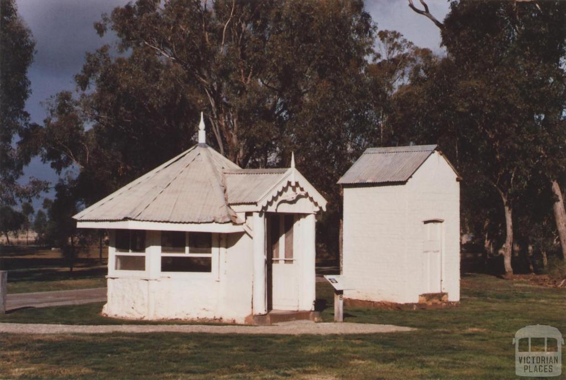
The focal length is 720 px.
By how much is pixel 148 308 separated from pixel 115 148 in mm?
26524

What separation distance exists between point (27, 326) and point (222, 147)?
72.0 feet

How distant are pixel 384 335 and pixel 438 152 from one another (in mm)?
8582

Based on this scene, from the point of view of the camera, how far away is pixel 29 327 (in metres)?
15.2

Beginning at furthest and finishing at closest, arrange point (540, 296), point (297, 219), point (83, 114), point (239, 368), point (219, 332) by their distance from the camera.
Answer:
point (83, 114)
point (540, 296)
point (297, 219)
point (219, 332)
point (239, 368)

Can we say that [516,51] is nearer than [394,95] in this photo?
Yes

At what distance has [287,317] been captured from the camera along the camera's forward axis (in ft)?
57.8

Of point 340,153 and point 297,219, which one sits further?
point 340,153

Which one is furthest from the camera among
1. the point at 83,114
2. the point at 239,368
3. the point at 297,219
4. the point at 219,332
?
the point at 83,114

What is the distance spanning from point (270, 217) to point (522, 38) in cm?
2168

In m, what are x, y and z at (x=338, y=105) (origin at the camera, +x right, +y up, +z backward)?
(2.53, 3.84, -32.62)

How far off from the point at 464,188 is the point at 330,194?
568 inches

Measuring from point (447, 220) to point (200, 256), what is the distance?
28.2 ft

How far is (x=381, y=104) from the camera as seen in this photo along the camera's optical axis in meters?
35.2

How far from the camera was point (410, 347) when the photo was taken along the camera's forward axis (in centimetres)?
1340

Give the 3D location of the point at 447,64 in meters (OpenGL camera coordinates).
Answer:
(8.27, 6.31, -35.91)

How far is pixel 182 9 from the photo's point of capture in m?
35.0

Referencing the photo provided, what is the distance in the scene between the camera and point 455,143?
132 ft

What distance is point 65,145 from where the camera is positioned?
41.7 meters

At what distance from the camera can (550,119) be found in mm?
33875

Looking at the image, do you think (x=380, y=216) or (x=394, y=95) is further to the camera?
(x=394, y=95)

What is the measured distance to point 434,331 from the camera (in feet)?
52.2

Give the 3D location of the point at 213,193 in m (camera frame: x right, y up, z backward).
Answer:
(-1.74, -0.08, -17.78)
